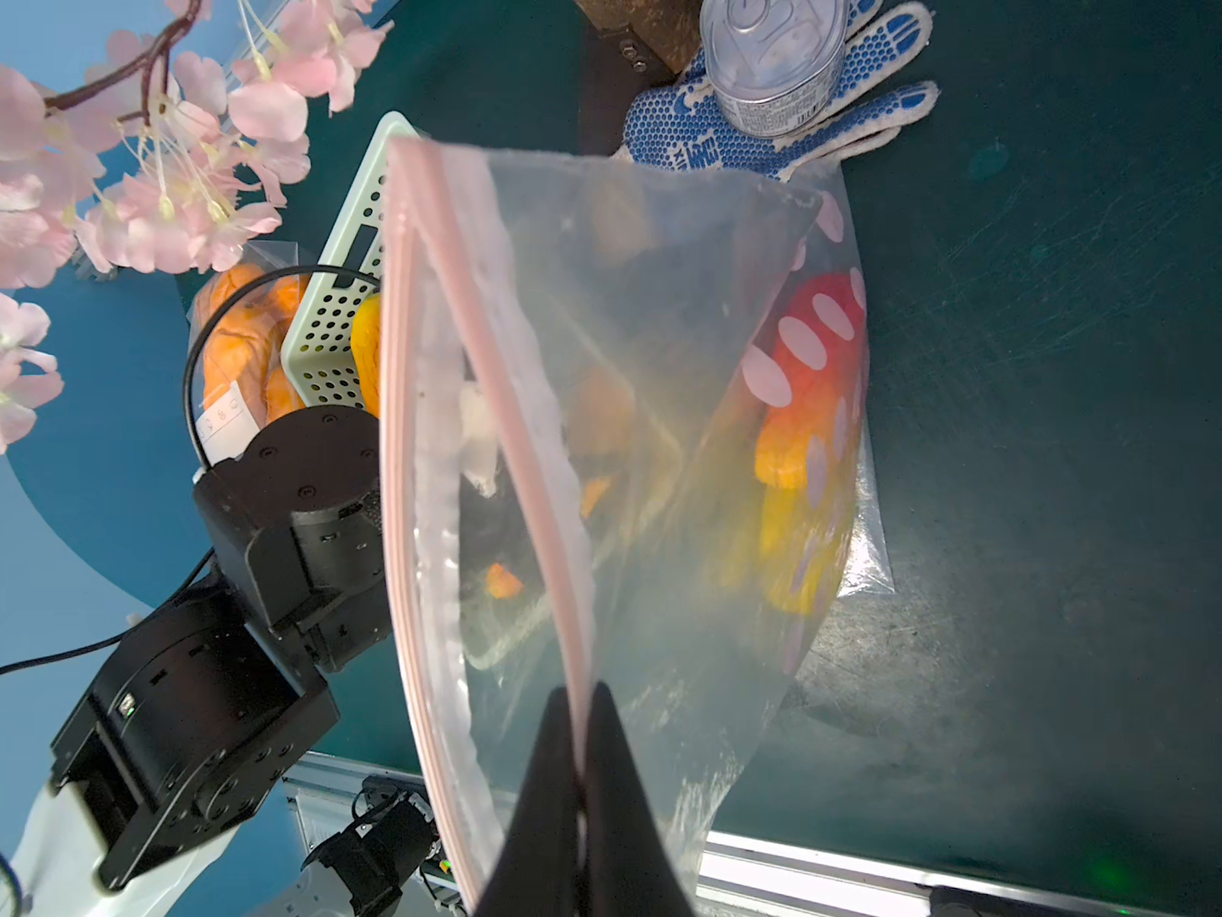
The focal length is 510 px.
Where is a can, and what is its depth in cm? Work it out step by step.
Location: (774, 43)
Endpoints: (706, 69), (840, 69)
Apparent span = 840 - 706 = 134 px
Actual span ≈ 6.9 cm
Distance = focal length · actual span / apparent span = 510 · 6.9 / 134 = 26.3 cm
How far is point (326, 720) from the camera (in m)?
0.227
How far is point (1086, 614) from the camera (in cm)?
28.6
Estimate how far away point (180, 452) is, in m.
0.742
